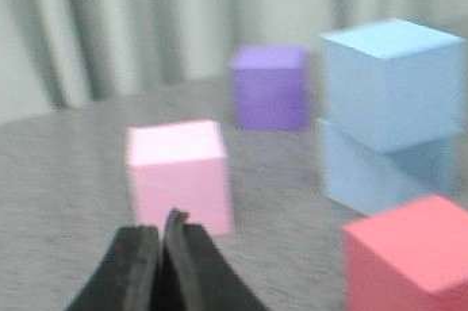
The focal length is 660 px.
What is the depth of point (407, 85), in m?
0.39
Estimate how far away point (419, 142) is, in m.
0.43
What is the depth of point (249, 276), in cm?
40.6
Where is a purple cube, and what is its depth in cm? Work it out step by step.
Pixel: (271, 93)
Endpoints: (269, 46), (269, 129)
Size in pixels = 129 − 46 = 83 px
Physical size ≈ 7.7 cm
Distance from the camera = focal length × physical size / size in pixels = 660 × 7.7 / 83 = 61.2 cm
